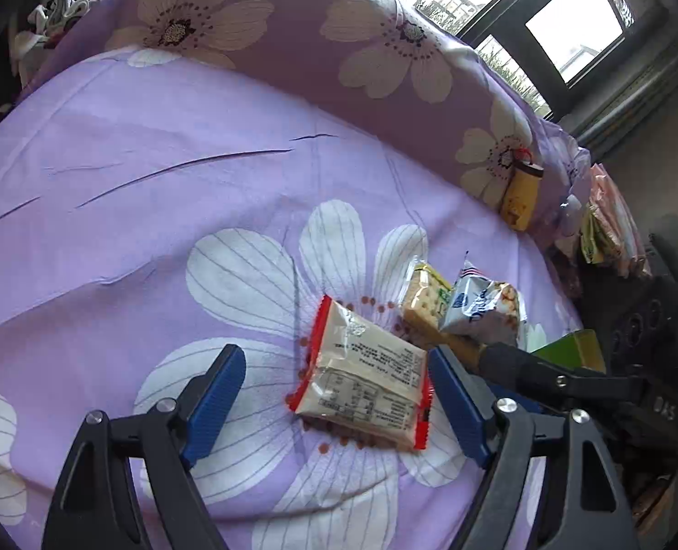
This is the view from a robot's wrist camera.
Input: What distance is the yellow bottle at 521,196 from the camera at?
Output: 0.452 m
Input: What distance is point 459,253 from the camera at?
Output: 0.291 m
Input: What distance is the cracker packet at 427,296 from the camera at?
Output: 0.202 m
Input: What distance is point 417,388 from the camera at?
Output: 0.165 m
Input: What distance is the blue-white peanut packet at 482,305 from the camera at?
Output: 0.173 m
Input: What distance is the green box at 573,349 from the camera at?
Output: 0.221 m
